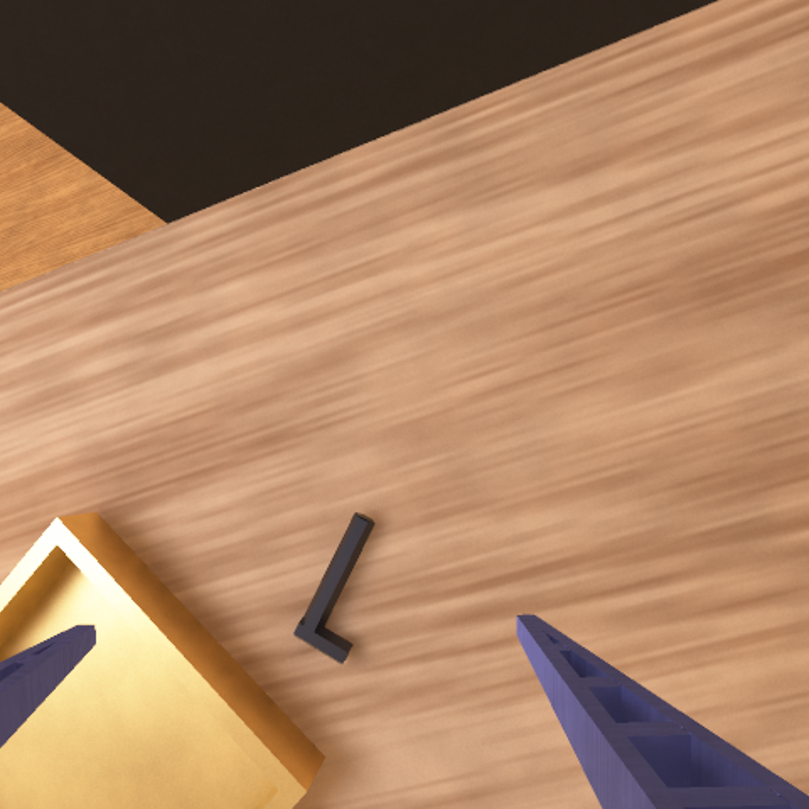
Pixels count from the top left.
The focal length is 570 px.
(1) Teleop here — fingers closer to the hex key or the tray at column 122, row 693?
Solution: The hex key.
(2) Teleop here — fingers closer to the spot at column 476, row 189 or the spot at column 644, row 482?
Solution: The spot at column 644, row 482.
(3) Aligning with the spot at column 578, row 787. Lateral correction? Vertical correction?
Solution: Right by 9.5 centimetres and down by 9.9 centimetres.
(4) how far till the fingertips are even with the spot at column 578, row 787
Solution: 8.2 centimetres.
